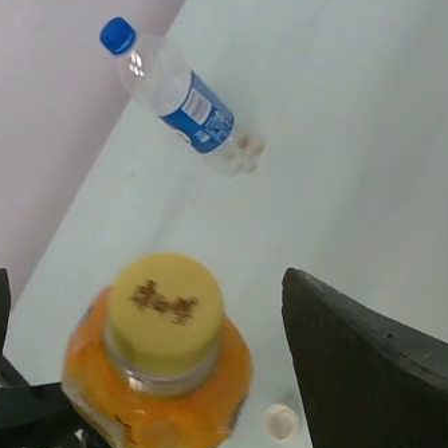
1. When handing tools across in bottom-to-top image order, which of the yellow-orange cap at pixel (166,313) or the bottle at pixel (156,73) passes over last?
the bottle
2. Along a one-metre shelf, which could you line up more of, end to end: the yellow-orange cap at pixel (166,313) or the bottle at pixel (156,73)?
the yellow-orange cap
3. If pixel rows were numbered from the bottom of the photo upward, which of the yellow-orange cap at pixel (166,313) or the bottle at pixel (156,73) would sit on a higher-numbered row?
the bottle
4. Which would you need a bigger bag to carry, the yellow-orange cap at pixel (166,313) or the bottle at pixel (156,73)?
the bottle
